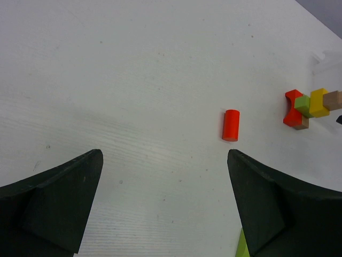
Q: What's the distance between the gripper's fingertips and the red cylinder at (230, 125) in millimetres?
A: 223
